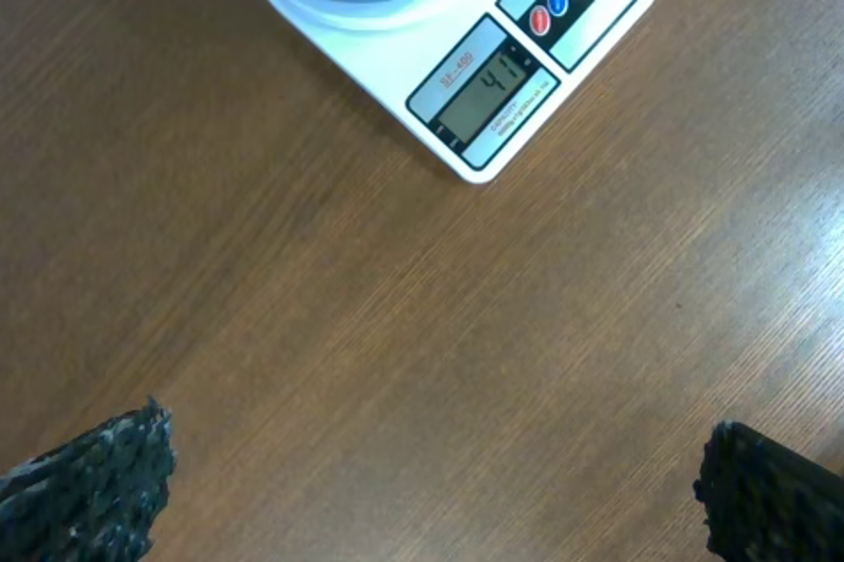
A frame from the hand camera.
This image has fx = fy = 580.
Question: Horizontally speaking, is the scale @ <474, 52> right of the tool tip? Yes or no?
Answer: Yes

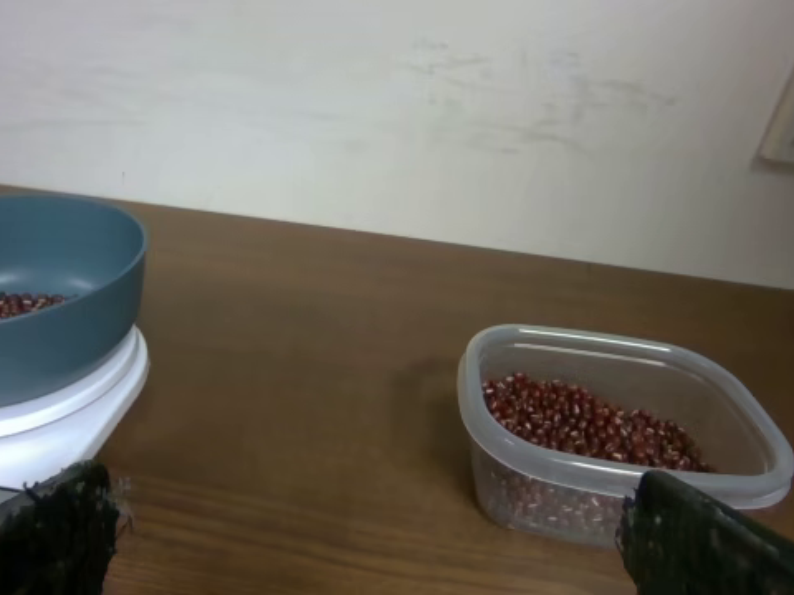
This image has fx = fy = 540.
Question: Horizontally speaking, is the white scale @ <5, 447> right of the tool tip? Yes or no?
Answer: No

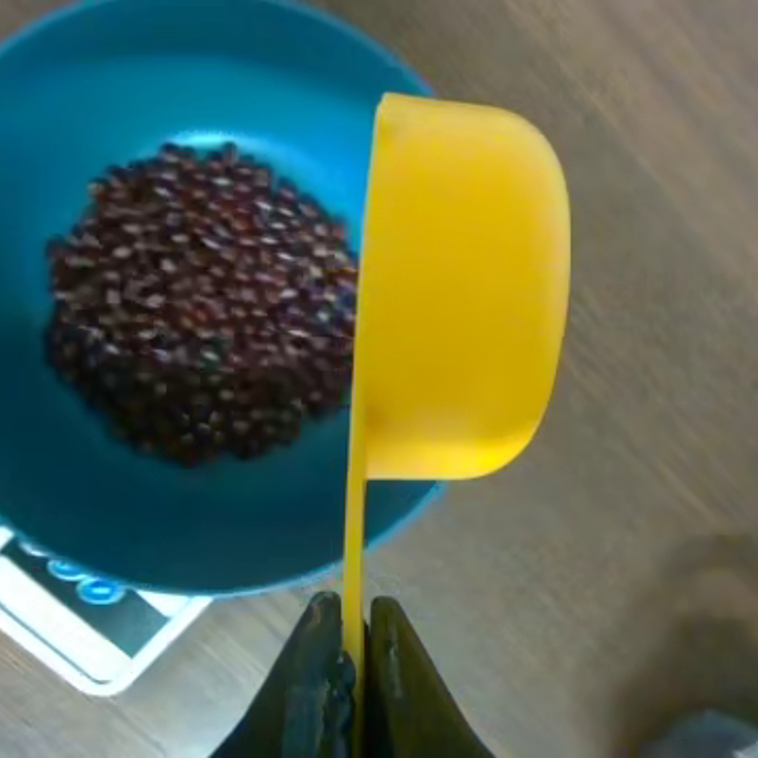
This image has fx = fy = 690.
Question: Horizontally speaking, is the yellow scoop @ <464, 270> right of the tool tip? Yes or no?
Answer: Yes

